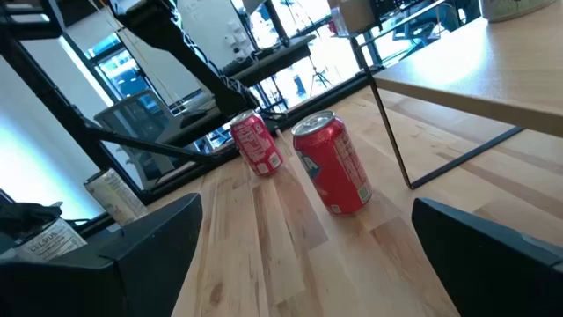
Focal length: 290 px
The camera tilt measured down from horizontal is 23 degrees.
